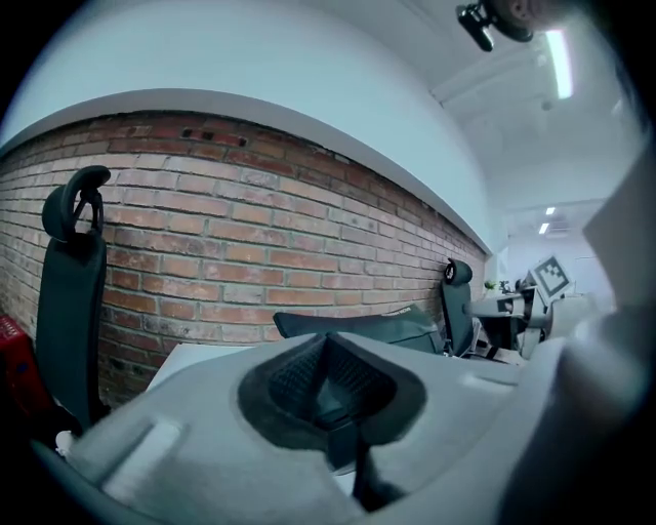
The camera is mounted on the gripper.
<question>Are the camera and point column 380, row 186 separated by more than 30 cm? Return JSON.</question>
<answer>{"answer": true}</answer>
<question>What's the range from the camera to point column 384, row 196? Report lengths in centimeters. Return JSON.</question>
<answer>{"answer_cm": 64.2}</answer>
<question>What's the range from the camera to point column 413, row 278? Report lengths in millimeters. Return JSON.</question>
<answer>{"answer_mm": 746}</answer>
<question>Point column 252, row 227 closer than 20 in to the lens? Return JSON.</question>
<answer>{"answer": true}</answer>
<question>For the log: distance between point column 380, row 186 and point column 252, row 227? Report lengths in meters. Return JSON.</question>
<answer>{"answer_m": 0.551}</answer>
